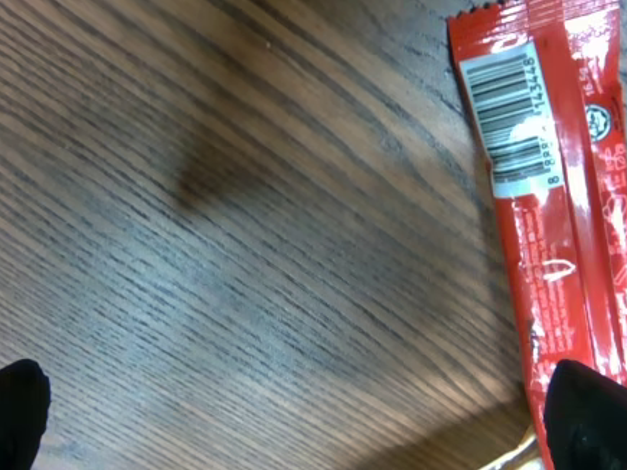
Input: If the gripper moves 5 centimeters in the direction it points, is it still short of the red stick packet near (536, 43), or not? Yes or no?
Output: no
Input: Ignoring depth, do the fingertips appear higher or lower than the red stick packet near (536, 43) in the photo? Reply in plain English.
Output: The fingertips are lower in the photo.
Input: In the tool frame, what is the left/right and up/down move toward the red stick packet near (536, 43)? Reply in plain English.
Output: The sideways and vertical offset from the gripper's axis to the red stick packet near (536, 43) is 5.5 centimeters right and 6.3 centimeters up.
